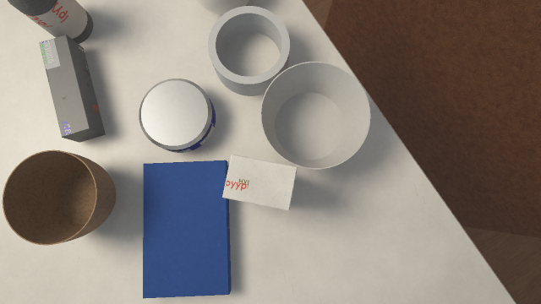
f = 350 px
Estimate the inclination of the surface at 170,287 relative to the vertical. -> About 90 deg.
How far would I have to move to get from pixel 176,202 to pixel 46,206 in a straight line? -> About 0.15m.
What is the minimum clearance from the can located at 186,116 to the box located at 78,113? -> About 0.05m.
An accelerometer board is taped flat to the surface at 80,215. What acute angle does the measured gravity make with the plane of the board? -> About 90 deg.
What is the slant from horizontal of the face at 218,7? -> About 84 deg.
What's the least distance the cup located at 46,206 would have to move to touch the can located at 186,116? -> About 0.06m.
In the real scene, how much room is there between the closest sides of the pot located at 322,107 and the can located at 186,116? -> About 0.06m.
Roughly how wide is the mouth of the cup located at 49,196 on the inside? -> About 0.09m.
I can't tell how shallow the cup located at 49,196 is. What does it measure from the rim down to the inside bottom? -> About 0.07m.
